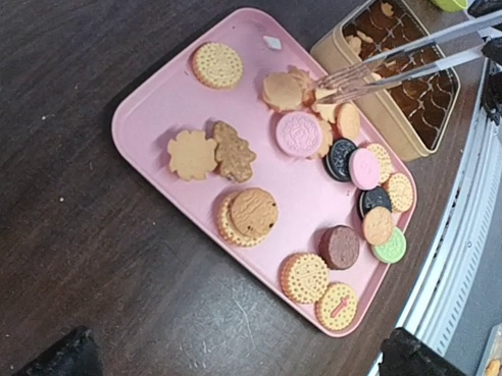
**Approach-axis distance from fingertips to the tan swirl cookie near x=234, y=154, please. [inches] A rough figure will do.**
8 inches

